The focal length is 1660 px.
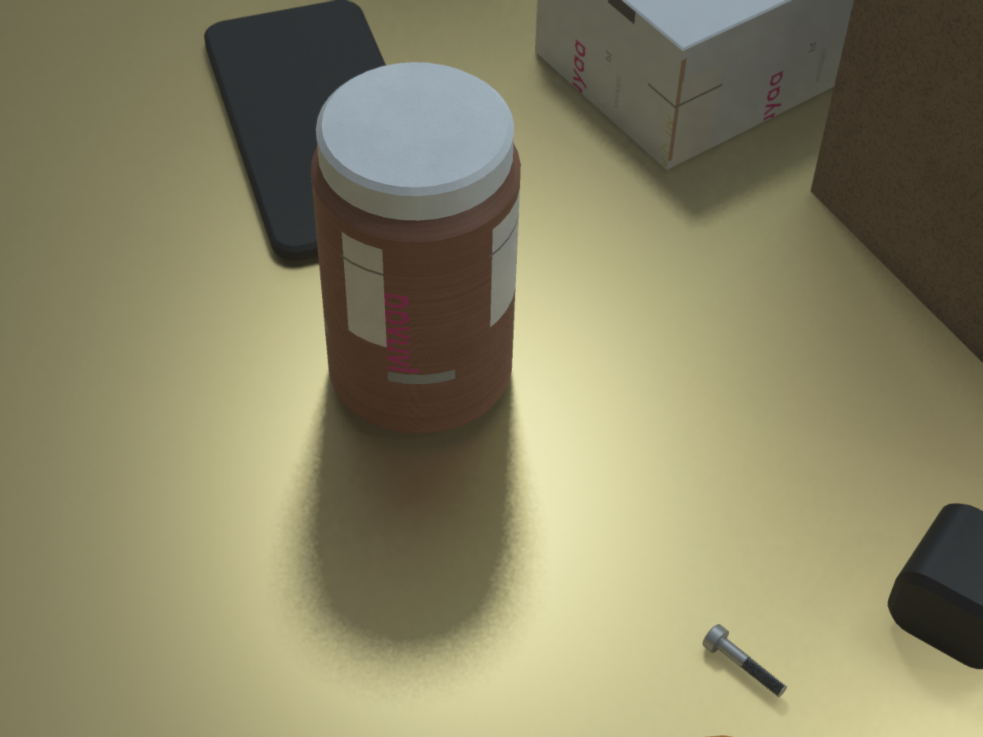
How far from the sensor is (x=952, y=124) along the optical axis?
0.62m

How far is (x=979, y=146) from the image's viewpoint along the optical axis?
609 mm

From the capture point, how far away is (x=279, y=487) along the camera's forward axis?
61.3 centimetres

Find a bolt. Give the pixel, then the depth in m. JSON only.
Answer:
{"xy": [741, 658], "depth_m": 0.562}

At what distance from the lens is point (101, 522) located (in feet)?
1.97

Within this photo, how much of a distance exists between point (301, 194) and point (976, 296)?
277 mm

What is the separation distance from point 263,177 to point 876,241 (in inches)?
10.20

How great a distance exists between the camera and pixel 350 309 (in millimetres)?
582

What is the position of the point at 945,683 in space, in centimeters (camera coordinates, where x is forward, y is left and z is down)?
(56.5, -15.4, 10.7)

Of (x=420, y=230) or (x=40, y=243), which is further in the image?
(x=40, y=243)

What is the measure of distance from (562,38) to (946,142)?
19.7 centimetres

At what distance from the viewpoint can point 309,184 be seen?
2.311 feet

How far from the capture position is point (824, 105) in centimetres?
75.6

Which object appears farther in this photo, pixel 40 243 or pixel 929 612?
pixel 40 243

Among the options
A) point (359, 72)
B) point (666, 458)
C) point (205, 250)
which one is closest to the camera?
point (666, 458)

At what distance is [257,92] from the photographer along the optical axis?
2.434ft

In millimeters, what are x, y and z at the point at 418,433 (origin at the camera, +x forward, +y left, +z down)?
(622, 27, 24)

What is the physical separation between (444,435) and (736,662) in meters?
0.14
